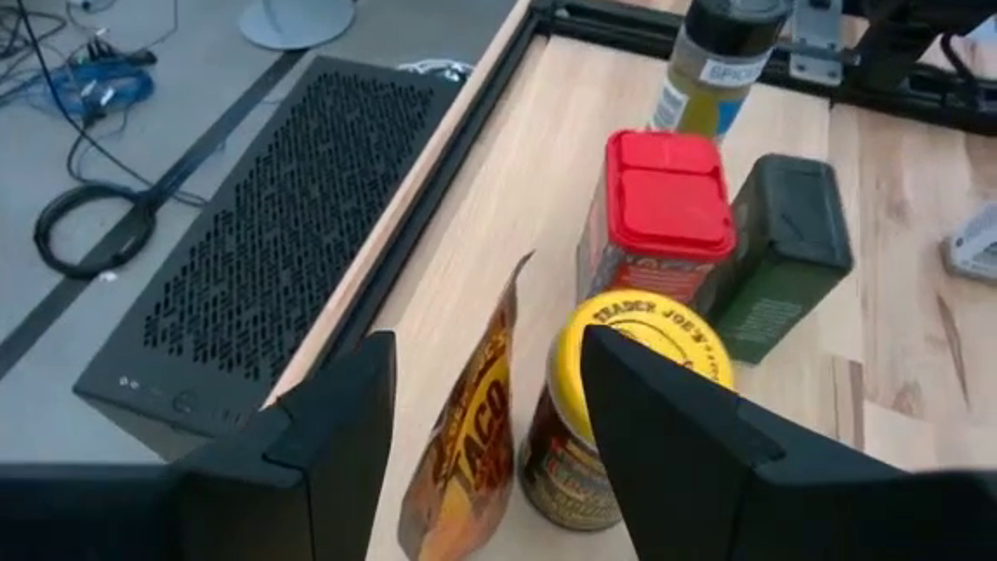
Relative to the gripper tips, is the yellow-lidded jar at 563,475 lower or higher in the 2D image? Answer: lower
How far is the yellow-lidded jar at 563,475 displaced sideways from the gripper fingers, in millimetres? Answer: 29 millimetres to the right
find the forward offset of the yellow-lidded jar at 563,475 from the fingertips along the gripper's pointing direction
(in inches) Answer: approximately 2.2 inches
